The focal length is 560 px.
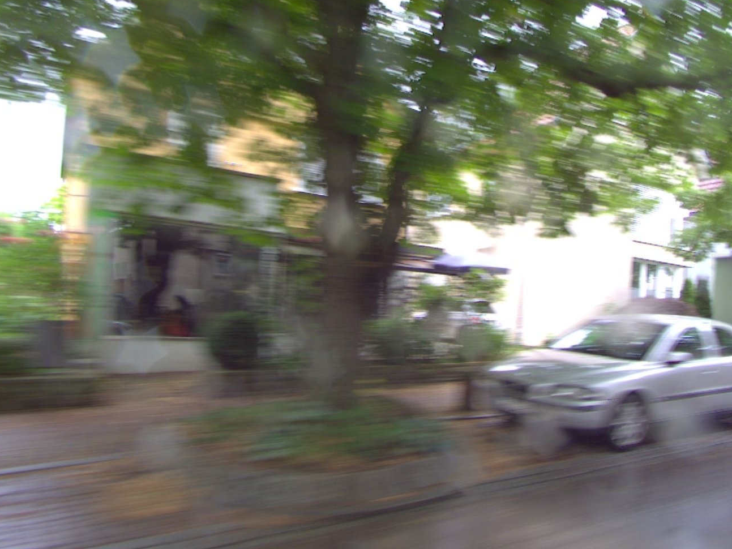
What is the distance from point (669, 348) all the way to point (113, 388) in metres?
7.32

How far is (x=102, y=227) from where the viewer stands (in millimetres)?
9420

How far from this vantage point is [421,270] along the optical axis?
14186 mm

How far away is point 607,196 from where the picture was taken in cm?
965

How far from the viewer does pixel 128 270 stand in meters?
10.0

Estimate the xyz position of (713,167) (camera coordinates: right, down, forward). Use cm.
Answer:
(456, -134, 745)

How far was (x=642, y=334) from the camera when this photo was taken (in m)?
8.60

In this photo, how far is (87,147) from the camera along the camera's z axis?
5.32 meters

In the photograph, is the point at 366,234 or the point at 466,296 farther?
the point at 466,296

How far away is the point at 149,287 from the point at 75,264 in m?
2.46

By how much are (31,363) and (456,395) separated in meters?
5.59

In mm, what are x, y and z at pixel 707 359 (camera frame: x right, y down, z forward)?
(4150, 992, 6780)

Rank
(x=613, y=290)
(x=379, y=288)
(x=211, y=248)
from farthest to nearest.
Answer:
(x=613, y=290) > (x=211, y=248) > (x=379, y=288)

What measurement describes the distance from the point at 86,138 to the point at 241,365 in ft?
13.5

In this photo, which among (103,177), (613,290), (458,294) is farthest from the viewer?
(613,290)

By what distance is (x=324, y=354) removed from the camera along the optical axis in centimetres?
543

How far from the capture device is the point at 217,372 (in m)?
8.00

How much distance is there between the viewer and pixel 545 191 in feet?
30.6

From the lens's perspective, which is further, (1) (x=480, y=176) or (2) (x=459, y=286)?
(2) (x=459, y=286)

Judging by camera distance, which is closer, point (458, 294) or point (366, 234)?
point (366, 234)

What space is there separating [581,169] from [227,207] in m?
5.43

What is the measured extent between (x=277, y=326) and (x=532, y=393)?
594 cm

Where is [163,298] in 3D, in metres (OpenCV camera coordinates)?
(-4.28, 0.49, 11.69)
